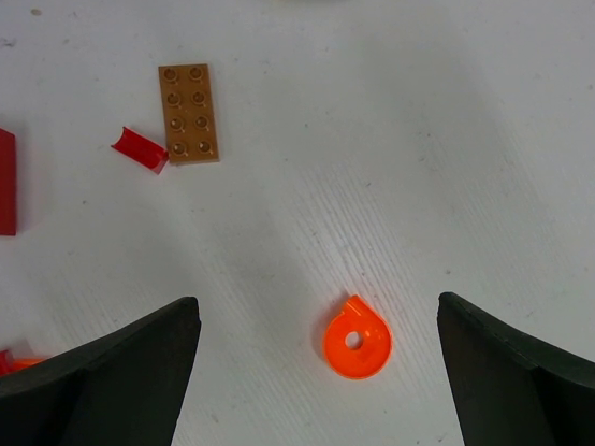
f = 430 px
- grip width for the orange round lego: 2 inches
